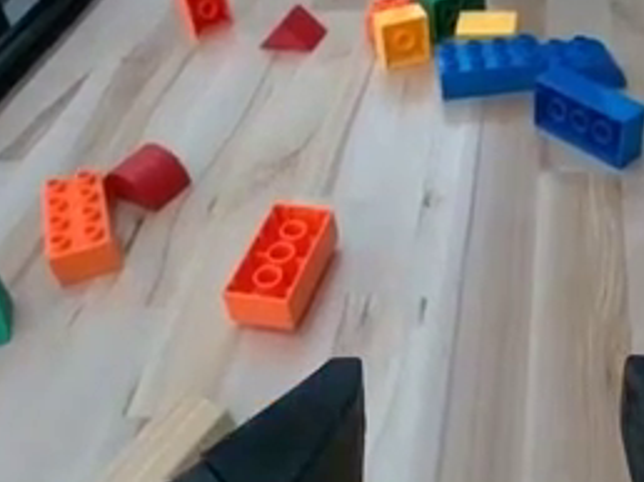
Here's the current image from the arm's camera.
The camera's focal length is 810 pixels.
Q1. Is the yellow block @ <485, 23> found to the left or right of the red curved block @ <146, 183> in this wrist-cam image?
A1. Right

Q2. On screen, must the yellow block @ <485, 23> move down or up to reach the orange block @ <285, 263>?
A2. Down

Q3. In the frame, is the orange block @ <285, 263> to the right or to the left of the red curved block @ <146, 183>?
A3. Right

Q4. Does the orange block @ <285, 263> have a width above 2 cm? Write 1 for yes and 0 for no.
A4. 1

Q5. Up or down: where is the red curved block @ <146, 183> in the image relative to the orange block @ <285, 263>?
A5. Up

